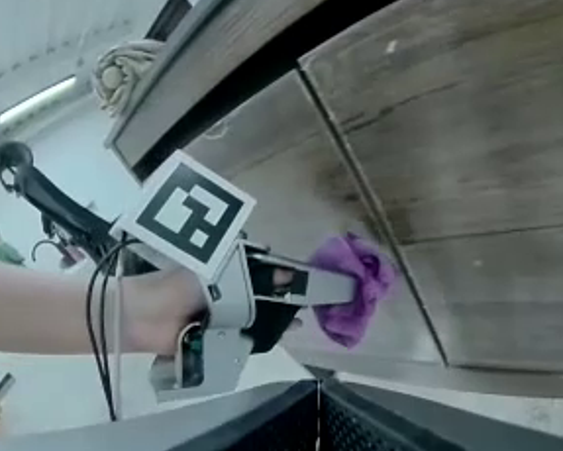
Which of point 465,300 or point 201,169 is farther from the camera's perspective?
point 465,300

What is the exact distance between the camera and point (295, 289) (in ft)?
0.715

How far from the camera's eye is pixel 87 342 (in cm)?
19.6

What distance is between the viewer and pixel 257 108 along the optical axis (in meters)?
0.244

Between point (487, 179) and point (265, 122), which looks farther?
point (265, 122)

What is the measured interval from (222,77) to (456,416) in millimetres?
269

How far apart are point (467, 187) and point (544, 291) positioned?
123 mm

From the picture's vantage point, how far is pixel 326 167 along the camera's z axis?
24.5cm

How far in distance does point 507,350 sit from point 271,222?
0.998ft

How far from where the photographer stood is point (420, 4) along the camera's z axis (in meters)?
0.133

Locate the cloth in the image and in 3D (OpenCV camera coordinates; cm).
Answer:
[356,285], at (6.3, 5.1, 24.5)

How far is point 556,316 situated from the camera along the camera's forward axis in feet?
0.647

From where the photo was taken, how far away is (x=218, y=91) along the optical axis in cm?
25.3

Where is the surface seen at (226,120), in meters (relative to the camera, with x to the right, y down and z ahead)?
(-0.052, -0.098, 0.273)

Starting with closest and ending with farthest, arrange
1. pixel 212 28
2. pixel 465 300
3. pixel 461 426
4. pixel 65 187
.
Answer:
pixel 461 426
pixel 212 28
pixel 465 300
pixel 65 187

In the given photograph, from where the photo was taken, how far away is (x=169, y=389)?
18.8 cm

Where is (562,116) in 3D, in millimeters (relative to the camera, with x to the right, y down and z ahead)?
(157, -65, 121)

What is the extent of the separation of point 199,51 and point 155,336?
227 mm
